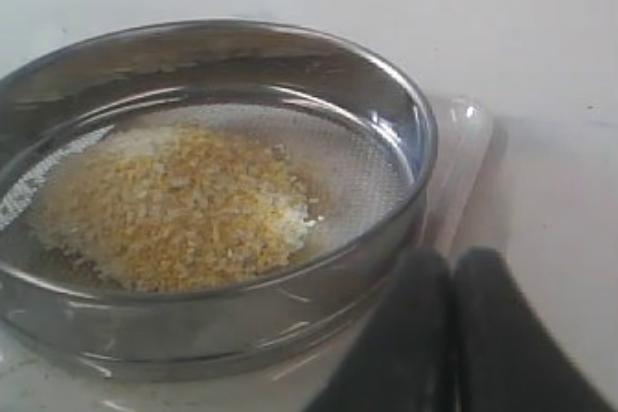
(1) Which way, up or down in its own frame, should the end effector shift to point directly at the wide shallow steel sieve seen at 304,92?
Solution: down
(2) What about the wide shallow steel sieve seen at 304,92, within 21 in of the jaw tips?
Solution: yes
